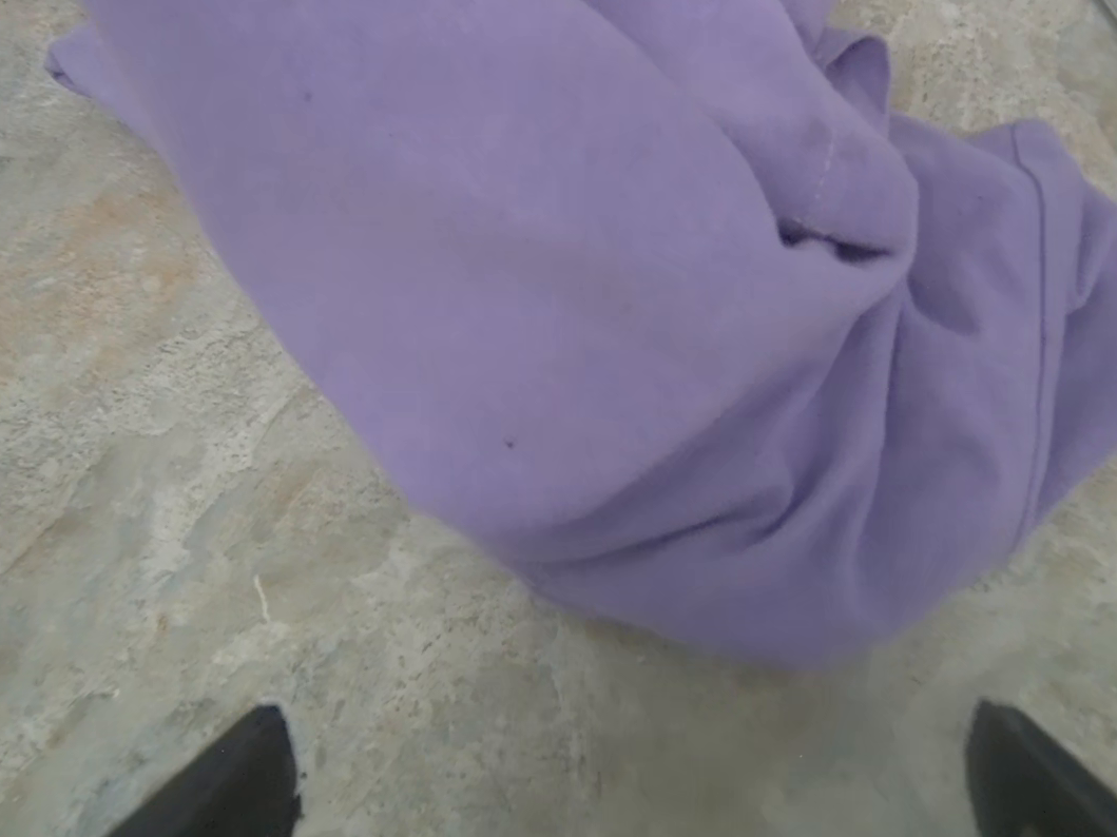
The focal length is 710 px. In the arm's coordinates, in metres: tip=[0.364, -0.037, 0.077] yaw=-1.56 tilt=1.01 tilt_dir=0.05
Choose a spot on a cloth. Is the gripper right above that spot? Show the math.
Cloth: at (738, 338)
Spot straight below the gripper: (643, 764)
Gap right in the image ≈ 0.020 m
Gap up in the image ≈ 0.057 m
Image right, in the arm's axes = (cos(yaw), sin(yaw)) = (cos(-1.56), sin(-1.56)) = (0.011, -1.000)
Image up, in the arm's axes = (-sin(yaw), cos(yaw)) = (1.000, 0.011)
Move = gap right * image right + gap up * image up = 0.020 * (0.011, -1.000) + 0.057 * (1.000, 0.011) = (0.057, -0.019) m
Goal = tip + move = (0.364, -0.037) + (0.057, -0.019) = (0.421, -0.056) m
Distance to move = sqrt(0.057^2 + (-0.019)^2) = 0.060 m
Lined up (within 0.02 m)? 0.060 >= 0.02, so no
